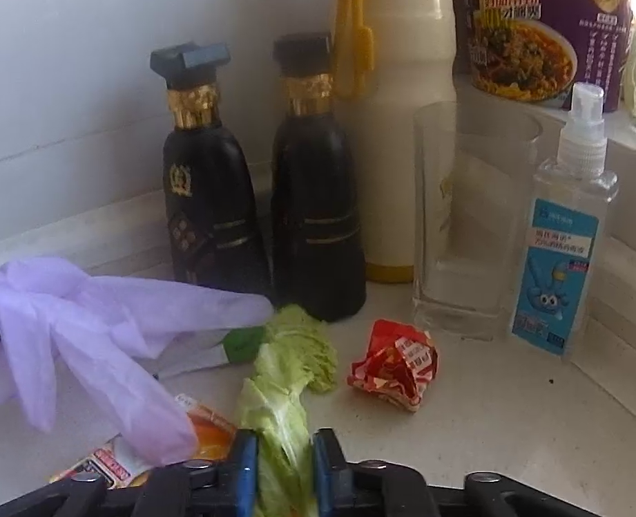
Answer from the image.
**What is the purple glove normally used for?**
It is normally worn to protect the hand and keep it clean.

**What's the camera's distance to the lettuce leaf near (x=287, y=393)? Round it. Spell it out.**
Five inches

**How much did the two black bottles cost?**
I can't tell from the photo what the bottles cost.

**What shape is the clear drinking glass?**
A tall cylinder

